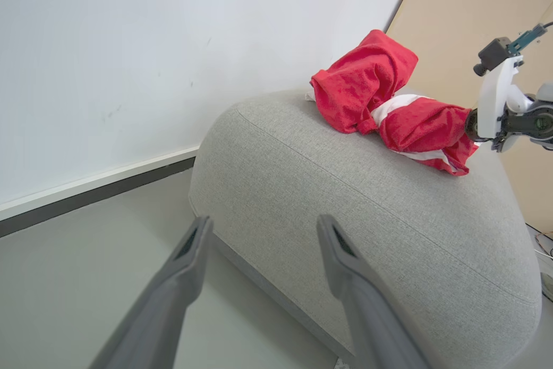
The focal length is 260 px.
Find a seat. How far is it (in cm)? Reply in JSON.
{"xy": [370, 212], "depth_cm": 33.4}
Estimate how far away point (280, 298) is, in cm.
47.2
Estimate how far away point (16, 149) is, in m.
0.41
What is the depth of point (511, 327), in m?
0.29
